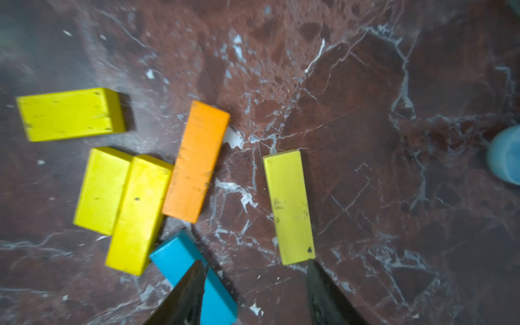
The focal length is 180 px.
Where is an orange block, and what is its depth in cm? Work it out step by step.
Pixel: (208, 121)
Endpoints: (178, 218), (212, 107)
Span in the image = √((212 − 178)² + (218 − 107)²) = 116 px
Real span ≈ 8.7 cm
Depth = focal length × real span ÷ span in the image = 180 × 8.7 ÷ 116 = 13.5 cm
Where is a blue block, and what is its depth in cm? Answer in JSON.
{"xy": [174, 256], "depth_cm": 15.2}
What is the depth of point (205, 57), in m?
0.144
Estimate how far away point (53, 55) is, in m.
0.140
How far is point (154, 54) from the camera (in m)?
0.142
